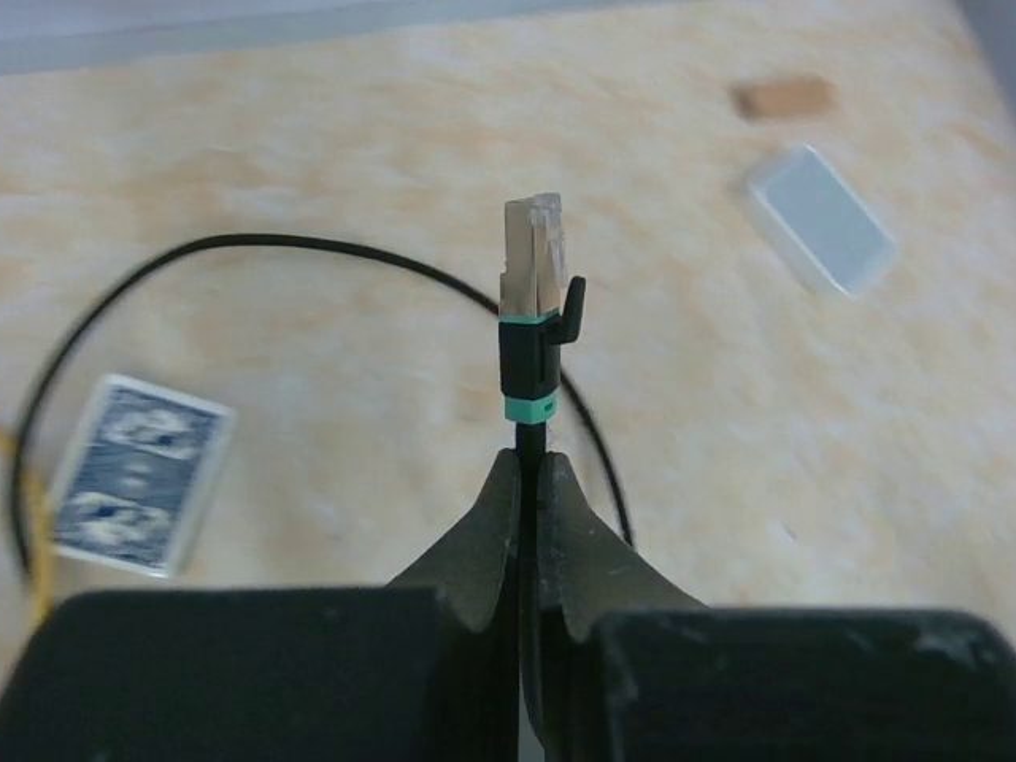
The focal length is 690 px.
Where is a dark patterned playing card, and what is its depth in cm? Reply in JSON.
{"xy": [138, 470], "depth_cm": 33.8}
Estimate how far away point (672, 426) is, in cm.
44.2
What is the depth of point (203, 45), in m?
0.421
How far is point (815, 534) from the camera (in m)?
0.451
